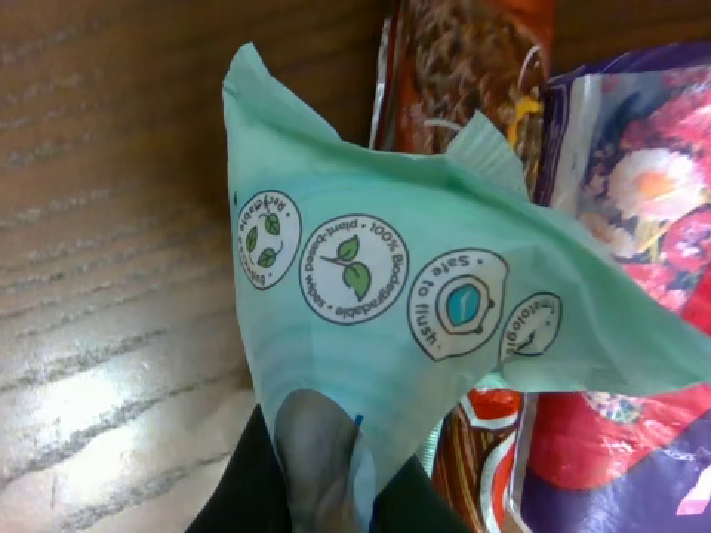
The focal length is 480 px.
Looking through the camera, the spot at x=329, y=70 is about 4.6 inches away.
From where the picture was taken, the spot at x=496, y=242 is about 2.8 inches away.
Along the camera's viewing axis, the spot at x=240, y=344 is 5.1 inches out.
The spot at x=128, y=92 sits 4.1 inches from the camera.
